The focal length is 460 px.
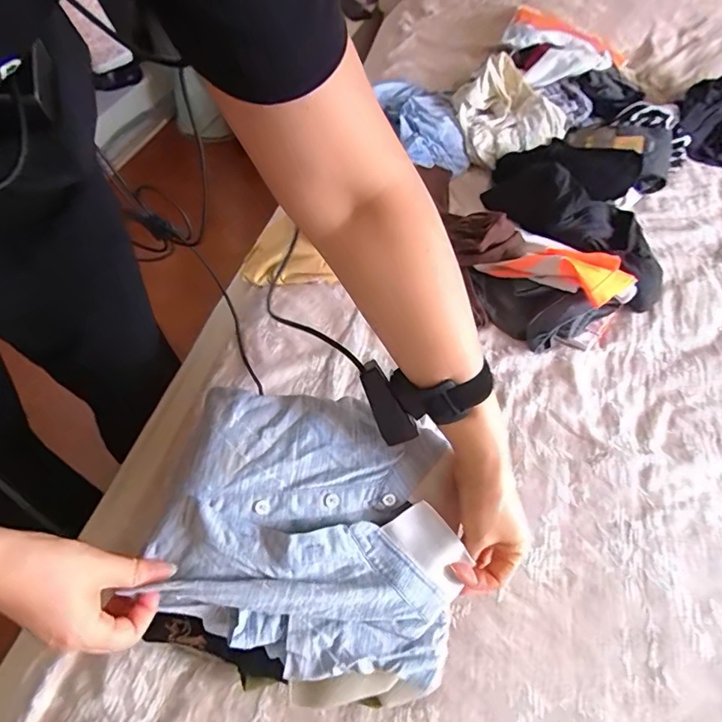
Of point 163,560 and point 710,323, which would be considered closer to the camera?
point 163,560

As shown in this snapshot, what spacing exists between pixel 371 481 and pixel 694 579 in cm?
38.4

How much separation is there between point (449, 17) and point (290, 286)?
3.130 feet

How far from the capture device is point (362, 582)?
36.6cm

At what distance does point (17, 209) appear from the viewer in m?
0.402

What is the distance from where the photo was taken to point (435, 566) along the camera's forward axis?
37.6cm

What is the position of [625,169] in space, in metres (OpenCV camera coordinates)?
(0.469, -0.340, 0.817)

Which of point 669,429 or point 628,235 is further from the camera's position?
point 628,235

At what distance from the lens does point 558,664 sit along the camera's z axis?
0.446 meters

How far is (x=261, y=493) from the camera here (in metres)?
0.370

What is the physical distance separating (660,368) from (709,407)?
75mm

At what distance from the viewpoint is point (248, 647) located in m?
0.346

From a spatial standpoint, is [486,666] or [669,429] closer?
[486,666]

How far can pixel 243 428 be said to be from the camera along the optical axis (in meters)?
0.389

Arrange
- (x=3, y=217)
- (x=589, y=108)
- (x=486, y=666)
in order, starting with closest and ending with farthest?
(x=3, y=217) → (x=486, y=666) → (x=589, y=108)

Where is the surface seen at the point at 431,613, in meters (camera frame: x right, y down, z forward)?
(0.056, 0.203, 0.369)

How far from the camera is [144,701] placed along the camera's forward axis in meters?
0.410

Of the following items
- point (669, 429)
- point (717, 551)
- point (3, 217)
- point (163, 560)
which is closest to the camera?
point (163, 560)

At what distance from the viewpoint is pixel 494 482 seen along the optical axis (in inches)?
14.06

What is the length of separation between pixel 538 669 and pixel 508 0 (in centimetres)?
138.7

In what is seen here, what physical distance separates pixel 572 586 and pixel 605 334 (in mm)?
356

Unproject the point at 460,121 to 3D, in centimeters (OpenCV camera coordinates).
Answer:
(18.4, -44.4, 85.4)

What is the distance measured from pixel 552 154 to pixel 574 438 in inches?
20.22
